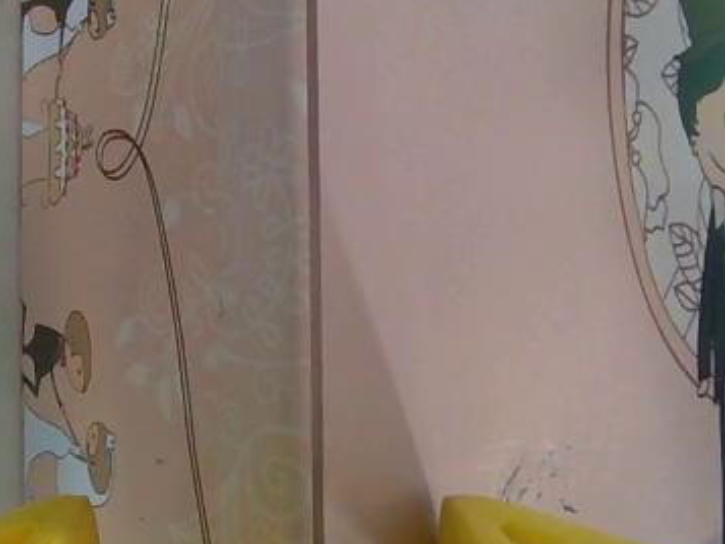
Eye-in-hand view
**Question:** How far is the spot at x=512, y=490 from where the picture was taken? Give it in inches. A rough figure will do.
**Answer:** 4 inches

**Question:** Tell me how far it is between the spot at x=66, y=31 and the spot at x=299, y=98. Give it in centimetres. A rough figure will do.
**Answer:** 6 centimetres

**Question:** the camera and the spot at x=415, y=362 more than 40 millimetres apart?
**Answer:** Yes

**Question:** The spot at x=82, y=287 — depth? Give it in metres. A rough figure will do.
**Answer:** 0.12 metres

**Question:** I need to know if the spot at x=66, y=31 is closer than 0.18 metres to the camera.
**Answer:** Yes

